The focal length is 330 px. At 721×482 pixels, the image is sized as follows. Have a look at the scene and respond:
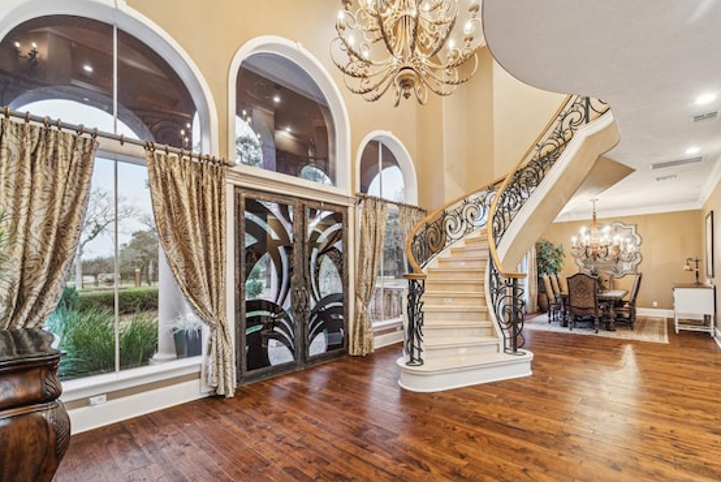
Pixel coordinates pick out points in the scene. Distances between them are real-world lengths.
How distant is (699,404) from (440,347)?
2.57m

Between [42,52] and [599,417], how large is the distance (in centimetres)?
599

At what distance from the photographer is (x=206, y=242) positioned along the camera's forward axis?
12.0 feet

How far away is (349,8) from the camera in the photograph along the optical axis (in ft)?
10.7

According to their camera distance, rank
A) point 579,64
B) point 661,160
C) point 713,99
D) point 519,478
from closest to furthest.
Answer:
point 519,478 < point 579,64 < point 713,99 < point 661,160

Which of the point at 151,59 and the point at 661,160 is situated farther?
the point at 661,160

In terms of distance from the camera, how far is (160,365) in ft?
11.5

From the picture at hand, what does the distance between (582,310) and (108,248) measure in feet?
25.3

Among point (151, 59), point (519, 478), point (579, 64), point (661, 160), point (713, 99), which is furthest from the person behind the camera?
point (661, 160)

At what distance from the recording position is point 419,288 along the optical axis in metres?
4.07

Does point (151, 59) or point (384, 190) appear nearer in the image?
point (151, 59)

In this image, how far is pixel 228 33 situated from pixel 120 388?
4107 millimetres

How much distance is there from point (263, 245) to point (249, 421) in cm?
209

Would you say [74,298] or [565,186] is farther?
[565,186]

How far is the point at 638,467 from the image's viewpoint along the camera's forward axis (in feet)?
6.77

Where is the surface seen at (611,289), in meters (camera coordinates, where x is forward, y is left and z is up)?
(8.30, -6.72, -1.32)

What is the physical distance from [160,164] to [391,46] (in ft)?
8.59

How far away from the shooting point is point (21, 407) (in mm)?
1569

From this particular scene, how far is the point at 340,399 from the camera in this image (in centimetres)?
344

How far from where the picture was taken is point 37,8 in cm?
311

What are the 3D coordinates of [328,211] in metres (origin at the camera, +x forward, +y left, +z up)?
(5.10, 0.47, 0.44)

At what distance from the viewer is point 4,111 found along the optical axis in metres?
2.67

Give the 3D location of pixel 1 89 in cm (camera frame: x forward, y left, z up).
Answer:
(294, 293, 124)
